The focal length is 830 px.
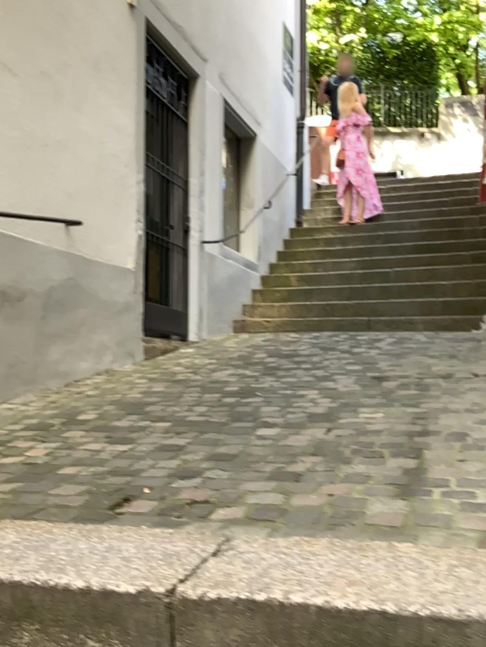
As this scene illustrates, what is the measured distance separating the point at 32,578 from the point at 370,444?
4.41 ft

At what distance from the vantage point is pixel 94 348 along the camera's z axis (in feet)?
15.5

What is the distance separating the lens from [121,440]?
2903mm

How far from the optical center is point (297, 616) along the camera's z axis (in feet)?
4.55

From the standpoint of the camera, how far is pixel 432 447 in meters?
2.54

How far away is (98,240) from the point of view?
475cm

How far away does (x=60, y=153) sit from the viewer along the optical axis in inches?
172

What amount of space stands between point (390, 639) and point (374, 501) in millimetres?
668

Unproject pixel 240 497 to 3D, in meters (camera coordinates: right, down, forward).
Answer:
(-0.01, 0.45, 2.10)

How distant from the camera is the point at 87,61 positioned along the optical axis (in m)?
4.64

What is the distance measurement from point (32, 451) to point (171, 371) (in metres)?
1.91

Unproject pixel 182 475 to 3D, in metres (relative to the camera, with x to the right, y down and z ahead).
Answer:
(-0.17, 0.43, 2.37)

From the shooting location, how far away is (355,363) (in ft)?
15.1

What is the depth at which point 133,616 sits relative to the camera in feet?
4.88

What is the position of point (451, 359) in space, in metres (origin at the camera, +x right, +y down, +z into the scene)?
(1.15, 0.20, 4.52)

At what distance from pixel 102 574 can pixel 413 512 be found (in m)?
0.73
